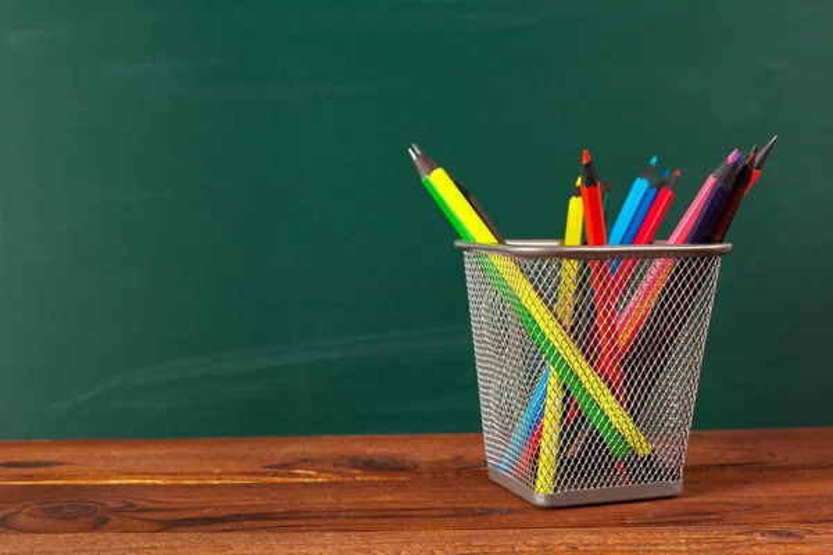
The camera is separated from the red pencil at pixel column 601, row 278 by 55.7 cm.
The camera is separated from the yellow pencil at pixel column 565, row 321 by 56.0 cm.
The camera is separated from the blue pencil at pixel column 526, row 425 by 57.5 cm.
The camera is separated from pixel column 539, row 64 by 74.0 cm.
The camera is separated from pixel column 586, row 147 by 74.4 cm.
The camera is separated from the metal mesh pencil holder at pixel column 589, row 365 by 56.0 cm.
